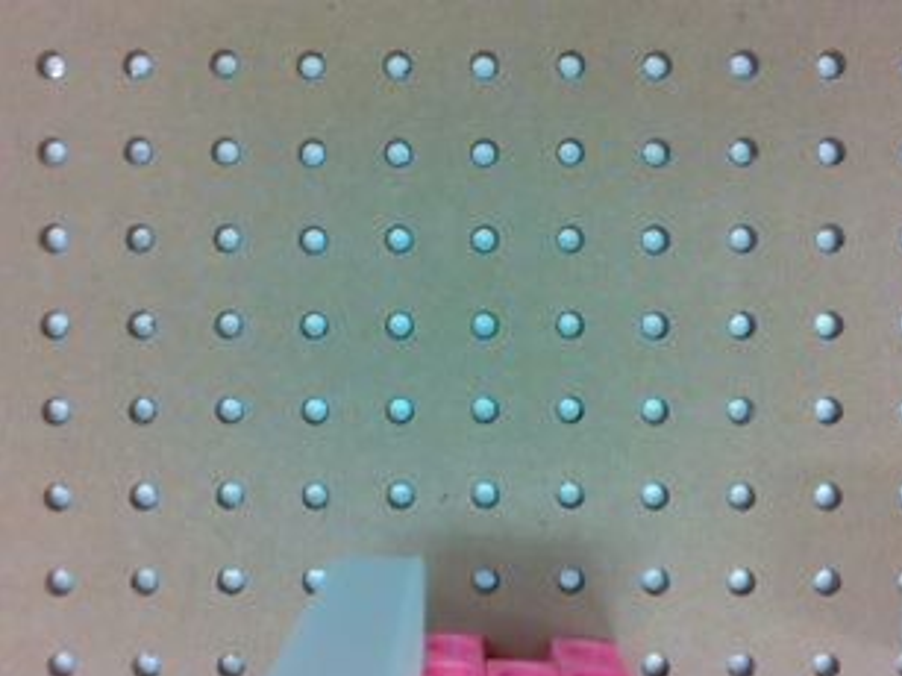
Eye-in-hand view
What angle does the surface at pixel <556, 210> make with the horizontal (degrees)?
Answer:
0
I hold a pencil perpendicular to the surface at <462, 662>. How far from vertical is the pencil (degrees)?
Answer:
88
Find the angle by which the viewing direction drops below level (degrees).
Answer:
89
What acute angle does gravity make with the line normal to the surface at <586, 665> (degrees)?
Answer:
89
